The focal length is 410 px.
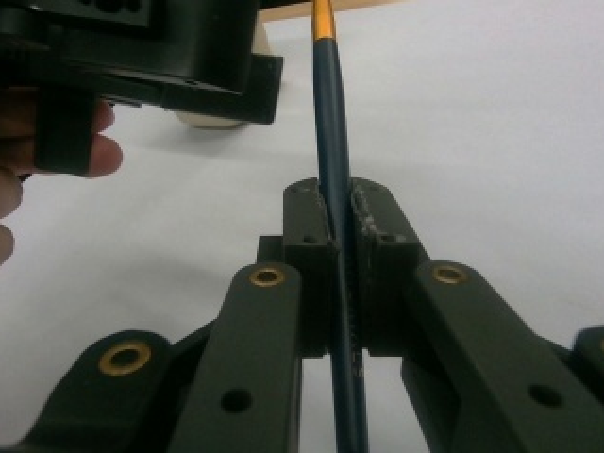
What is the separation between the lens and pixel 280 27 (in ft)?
1.523

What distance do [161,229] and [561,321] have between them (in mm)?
235

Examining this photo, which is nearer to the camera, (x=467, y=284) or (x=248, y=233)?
(x=467, y=284)

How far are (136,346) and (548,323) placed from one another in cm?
14.8

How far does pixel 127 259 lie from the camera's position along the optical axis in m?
0.272

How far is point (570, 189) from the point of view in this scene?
18.6 centimetres

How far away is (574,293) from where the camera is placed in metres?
0.155

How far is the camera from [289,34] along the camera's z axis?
1.439 ft

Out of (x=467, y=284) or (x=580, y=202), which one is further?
(x=580, y=202)

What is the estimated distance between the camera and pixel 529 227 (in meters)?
0.181

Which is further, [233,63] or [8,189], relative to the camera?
[8,189]

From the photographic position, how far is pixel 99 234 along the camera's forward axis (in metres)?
0.305

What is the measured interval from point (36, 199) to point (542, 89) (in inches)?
16.64

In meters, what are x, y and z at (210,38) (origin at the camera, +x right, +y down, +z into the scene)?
(-0.019, -0.040, 0.087)

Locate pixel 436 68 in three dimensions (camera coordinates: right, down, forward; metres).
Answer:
(0.097, -0.114, 0.294)

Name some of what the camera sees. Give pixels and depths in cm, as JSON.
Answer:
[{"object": "pen", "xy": [331, 133], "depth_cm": 9.4}]

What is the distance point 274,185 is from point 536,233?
0.504 ft

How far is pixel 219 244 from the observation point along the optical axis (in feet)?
0.817
